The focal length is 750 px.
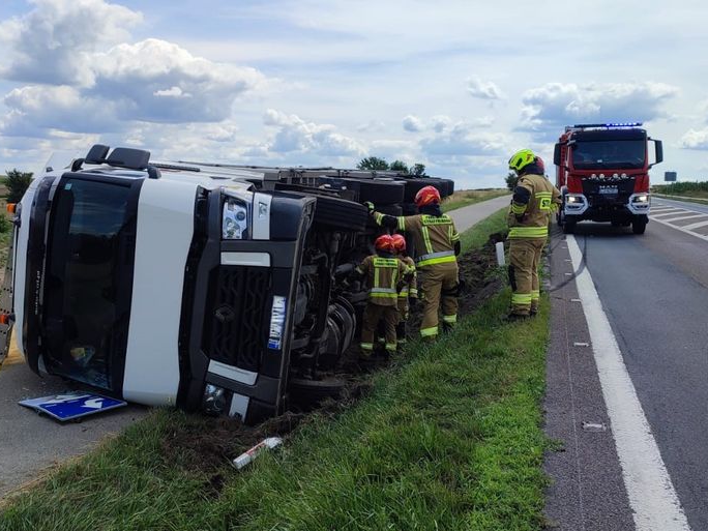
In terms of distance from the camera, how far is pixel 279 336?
4965 mm

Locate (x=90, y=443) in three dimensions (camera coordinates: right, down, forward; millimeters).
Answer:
(-1705, 1152, 4764)

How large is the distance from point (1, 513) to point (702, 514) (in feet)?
10.3

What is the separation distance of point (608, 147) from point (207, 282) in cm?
1414

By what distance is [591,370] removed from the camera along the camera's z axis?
536 cm

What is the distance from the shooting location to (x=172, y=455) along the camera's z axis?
4434mm

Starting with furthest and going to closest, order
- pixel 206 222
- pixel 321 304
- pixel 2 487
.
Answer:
pixel 321 304 → pixel 206 222 → pixel 2 487

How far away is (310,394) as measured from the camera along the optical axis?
561 cm

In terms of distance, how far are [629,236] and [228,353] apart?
1409 cm

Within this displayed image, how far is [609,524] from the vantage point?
3.04 meters

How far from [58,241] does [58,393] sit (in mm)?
1283

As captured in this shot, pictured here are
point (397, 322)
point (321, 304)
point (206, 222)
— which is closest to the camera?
point (206, 222)

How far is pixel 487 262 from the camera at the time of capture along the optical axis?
12856 millimetres

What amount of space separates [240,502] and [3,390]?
3.05 m

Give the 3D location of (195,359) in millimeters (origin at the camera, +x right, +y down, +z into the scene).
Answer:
(-1095, 648, 5107)

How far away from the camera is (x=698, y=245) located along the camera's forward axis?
14.8m

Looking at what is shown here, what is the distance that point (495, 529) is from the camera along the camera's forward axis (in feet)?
9.57

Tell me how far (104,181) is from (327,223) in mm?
1714

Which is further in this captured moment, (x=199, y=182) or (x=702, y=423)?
(x=199, y=182)

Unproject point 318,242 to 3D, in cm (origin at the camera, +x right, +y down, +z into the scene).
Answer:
(-31, -19, 636)

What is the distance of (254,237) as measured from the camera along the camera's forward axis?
16.5 feet

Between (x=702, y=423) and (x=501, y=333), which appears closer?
(x=702, y=423)

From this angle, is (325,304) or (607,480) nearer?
(607,480)
